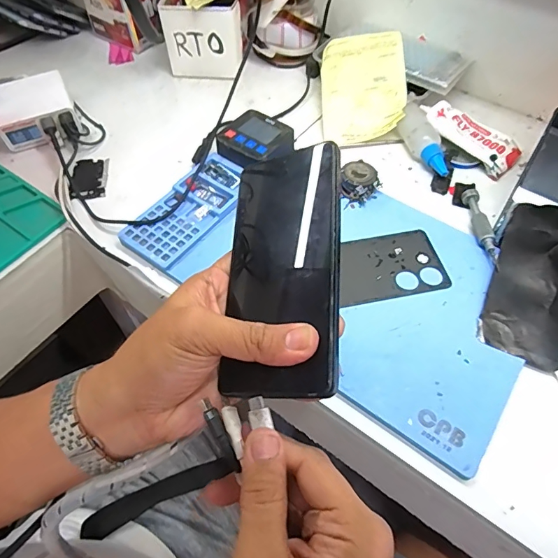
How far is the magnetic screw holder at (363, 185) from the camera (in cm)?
46.4
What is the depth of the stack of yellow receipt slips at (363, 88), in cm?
53.5
